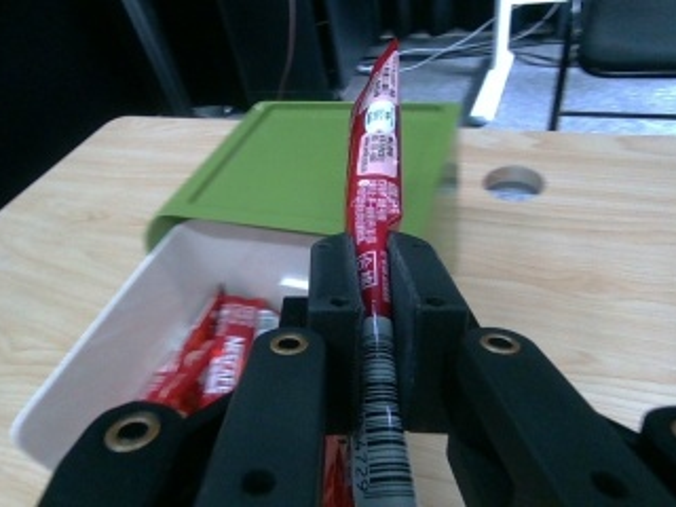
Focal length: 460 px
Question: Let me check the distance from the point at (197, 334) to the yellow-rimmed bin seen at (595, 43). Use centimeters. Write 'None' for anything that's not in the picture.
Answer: None

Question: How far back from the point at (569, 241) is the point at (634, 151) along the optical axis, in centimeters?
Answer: 6.0 centimetres

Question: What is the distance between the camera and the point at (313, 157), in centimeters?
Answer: 26.1 centimetres

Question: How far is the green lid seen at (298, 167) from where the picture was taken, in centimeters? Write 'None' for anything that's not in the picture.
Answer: 25.6 centimetres

